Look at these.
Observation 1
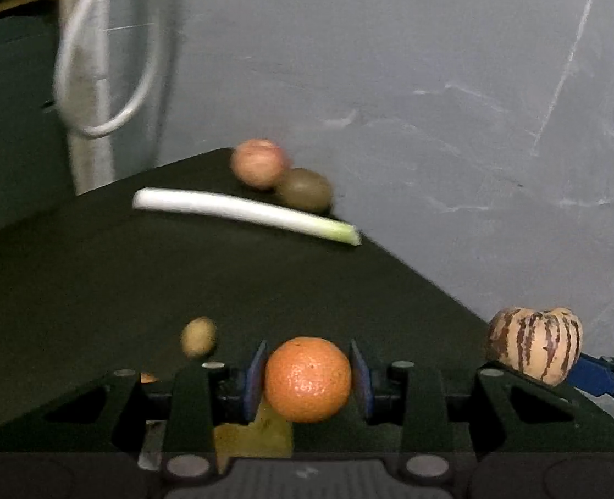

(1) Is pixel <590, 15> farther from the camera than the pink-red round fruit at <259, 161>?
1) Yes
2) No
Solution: 2
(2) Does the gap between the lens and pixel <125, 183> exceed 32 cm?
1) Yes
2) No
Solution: 1
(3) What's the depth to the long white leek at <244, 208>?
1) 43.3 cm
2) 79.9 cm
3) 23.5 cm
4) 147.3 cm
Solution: 1
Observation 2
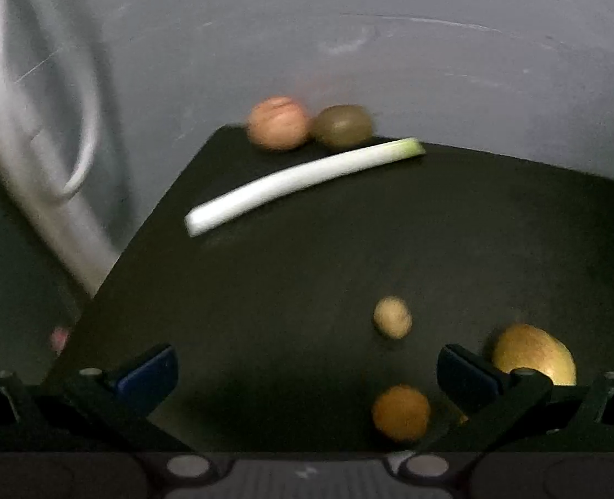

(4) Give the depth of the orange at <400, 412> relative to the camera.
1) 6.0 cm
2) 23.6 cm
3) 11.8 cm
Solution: 2
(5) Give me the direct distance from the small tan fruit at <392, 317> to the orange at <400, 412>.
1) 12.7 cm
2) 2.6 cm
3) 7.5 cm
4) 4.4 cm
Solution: 3
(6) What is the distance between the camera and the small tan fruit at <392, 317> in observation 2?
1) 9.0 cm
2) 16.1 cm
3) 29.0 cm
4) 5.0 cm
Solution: 3
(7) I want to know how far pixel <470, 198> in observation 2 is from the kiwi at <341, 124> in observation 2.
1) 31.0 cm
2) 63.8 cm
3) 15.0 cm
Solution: 3
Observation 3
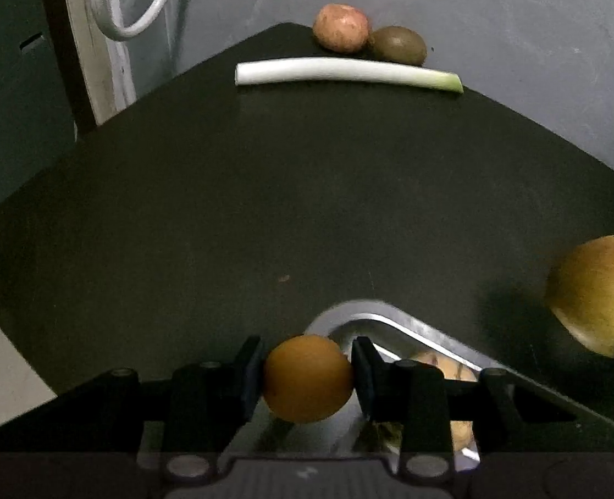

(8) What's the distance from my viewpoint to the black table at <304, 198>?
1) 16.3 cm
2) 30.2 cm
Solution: 2
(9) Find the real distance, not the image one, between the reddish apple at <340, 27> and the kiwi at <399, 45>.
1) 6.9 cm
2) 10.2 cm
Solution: 1
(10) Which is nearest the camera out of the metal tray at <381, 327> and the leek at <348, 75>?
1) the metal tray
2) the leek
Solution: 1
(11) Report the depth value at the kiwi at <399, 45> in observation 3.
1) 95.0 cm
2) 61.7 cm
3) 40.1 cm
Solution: 3
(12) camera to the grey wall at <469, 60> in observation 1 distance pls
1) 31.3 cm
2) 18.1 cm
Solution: 1
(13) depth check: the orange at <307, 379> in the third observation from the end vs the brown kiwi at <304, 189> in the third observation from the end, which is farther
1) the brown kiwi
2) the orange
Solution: 1
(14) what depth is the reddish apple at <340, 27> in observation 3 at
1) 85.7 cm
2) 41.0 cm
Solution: 2
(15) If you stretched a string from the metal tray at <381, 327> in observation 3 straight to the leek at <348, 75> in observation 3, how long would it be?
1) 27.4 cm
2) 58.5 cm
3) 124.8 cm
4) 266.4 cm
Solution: 1
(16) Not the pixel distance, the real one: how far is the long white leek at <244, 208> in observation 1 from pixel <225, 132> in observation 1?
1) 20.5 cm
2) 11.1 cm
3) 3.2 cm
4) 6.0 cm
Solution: 1
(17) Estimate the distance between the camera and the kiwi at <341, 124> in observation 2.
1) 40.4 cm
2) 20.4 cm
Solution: 1
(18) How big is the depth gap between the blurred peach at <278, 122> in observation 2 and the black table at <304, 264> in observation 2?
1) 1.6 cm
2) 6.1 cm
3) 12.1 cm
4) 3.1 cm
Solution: 2
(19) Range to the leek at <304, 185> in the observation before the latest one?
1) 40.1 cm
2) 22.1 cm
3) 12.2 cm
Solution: 1
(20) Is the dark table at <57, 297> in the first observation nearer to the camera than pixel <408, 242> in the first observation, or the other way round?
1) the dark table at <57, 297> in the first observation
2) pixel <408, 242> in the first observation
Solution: 1
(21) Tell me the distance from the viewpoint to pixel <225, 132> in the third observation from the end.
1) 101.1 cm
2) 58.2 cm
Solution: 2
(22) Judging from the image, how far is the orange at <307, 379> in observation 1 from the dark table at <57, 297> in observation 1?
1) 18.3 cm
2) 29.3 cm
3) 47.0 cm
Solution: 2
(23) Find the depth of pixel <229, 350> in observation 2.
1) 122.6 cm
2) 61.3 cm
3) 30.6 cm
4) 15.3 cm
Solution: 3
